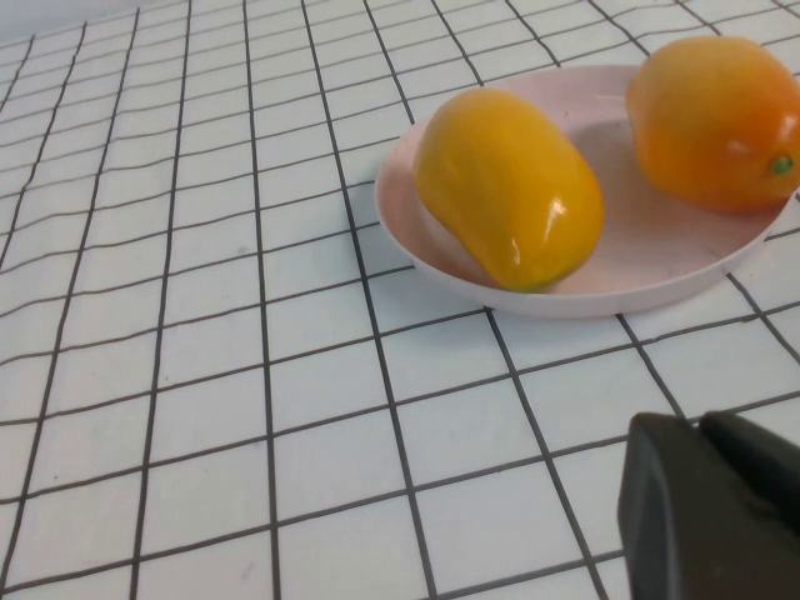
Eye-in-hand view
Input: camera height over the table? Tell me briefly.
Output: It's 21.6 centimeters up.
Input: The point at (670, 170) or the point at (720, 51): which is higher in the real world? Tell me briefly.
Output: It's the point at (720, 51).
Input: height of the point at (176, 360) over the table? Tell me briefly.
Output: It's 0.0 centimeters up.
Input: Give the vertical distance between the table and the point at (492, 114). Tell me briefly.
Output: It's 6.0 centimeters up.
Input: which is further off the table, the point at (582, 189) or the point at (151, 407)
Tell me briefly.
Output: It's the point at (582, 189).
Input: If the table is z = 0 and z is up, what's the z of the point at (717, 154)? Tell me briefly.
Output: Its height is 4.4 centimeters.
